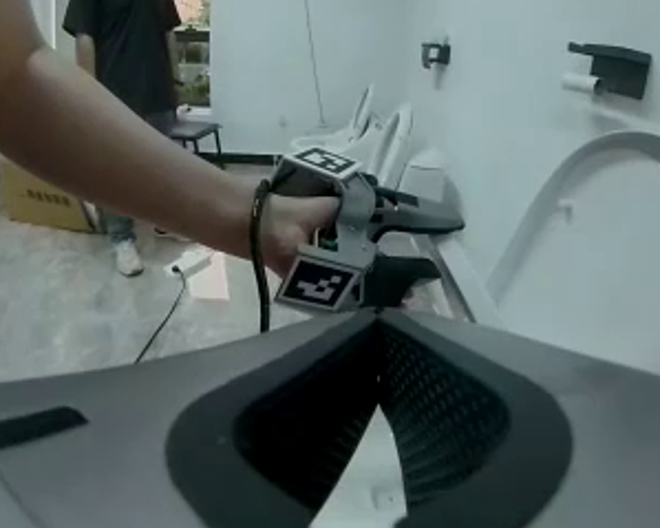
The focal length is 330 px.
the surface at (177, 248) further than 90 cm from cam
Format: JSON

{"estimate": true}

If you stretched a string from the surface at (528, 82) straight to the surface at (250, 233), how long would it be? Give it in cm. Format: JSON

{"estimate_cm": 103.0}

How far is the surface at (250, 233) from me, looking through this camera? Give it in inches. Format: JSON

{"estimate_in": 10.9}

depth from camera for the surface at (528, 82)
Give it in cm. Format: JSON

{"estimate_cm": 83.3}

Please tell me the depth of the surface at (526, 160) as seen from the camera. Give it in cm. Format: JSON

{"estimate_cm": 92.0}

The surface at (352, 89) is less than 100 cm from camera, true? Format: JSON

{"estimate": false}

